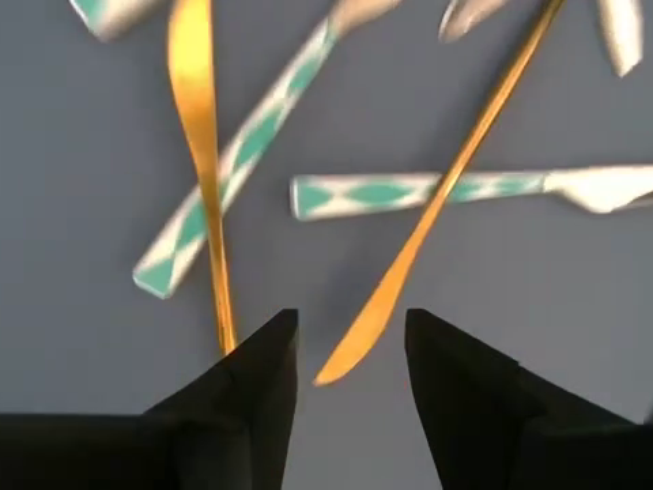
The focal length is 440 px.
how far is the surface at <56, 369> from the surface at <250, 398> in real life
(Unit: m) 0.139 metres
At what distance from the camera does the surface at <376, 464> appear? (Unit: m) 0.214 metres
Judging from the image, how far is the surface at <79, 135> from the surface at <376, 464>? (Unit: m) 0.194 metres
Which of the surface at <56, 369> and the surface at <250, 398> is at the front, depth-wise? The surface at <250, 398>
How far into the scene is the surface at <79, 135>, counting from the camera? (Unit: m) 0.150 metres
